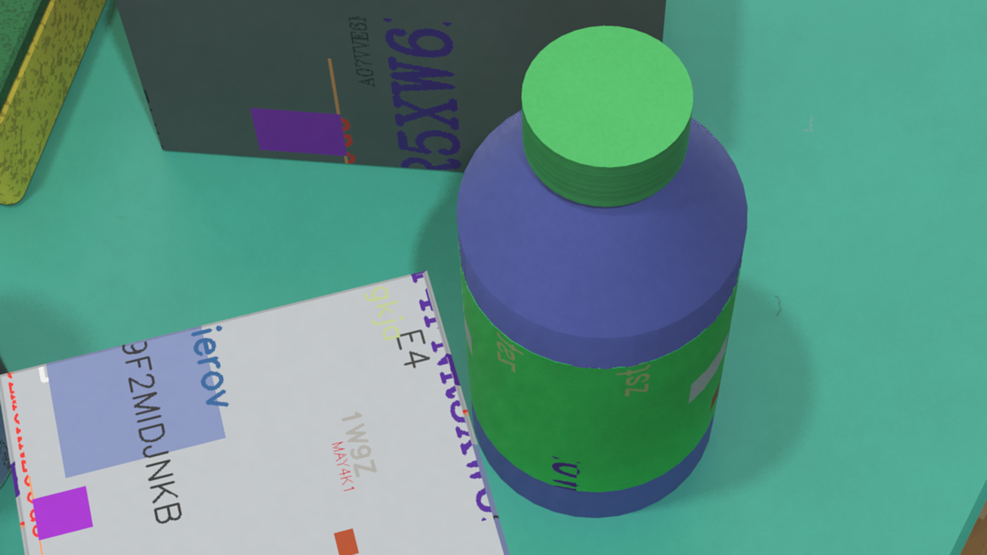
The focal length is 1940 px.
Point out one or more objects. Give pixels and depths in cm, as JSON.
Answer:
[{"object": "bottle", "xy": [598, 277], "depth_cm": 35.2}]

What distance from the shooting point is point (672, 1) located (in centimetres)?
50.5

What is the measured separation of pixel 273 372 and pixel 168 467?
0.019 meters

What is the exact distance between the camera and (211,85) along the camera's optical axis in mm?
458

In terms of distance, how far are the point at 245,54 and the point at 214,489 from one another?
203 mm

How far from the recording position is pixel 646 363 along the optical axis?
370mm

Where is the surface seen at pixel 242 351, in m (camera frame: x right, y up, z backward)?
(-0.035, -0.010, -0.270)

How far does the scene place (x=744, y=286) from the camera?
0.463m

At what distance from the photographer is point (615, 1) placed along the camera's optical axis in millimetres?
414

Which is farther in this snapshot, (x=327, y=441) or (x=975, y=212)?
(x=975, y=212)

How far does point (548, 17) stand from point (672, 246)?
0.288 feet

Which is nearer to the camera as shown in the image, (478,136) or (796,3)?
(478,136)

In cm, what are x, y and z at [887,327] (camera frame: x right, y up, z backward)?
(9.3, -1.2, -45.7)

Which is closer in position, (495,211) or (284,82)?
(495,211)

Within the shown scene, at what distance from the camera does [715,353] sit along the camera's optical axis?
1.285 ft

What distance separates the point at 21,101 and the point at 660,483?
178 millimetres

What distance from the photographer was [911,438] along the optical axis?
0.442 meters

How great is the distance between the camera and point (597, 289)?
1.160 ft
